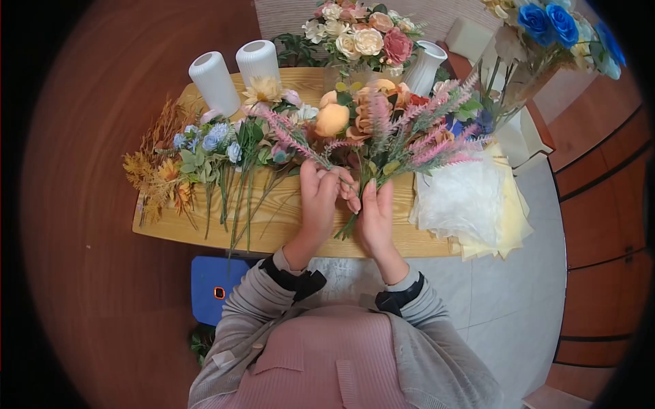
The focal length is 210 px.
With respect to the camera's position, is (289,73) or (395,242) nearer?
(395,242)

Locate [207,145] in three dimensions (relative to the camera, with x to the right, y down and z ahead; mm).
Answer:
(-281, -128, 362)

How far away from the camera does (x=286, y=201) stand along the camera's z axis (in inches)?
17.72

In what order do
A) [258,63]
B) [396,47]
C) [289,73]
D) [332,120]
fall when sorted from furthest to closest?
[289,73] → [258,63] → [396,47] → [332,120]

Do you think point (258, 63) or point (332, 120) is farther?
point (258, 63)

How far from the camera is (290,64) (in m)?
1.305

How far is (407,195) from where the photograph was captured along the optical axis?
0.477 metres

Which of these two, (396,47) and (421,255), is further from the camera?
(421,255)

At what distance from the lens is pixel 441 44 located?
1.102 meters

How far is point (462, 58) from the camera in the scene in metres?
1.051

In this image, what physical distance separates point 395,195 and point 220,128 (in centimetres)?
43.4

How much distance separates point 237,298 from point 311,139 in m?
0.323

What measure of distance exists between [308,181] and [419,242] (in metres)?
0.291

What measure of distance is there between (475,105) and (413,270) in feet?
1.385

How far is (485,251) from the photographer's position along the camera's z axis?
440 millimetres

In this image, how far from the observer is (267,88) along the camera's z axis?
0.384m

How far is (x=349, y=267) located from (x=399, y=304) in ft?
0.786

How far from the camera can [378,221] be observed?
12.24 inches

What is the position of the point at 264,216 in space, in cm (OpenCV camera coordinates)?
(-16.9, 2.3, 43.8)

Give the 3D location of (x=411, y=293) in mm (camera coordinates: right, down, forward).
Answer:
(127, 159, 340)

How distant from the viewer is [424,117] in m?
0.220

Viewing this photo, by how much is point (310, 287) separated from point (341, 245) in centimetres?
11.5

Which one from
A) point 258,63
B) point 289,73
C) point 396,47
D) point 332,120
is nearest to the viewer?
point 332,120
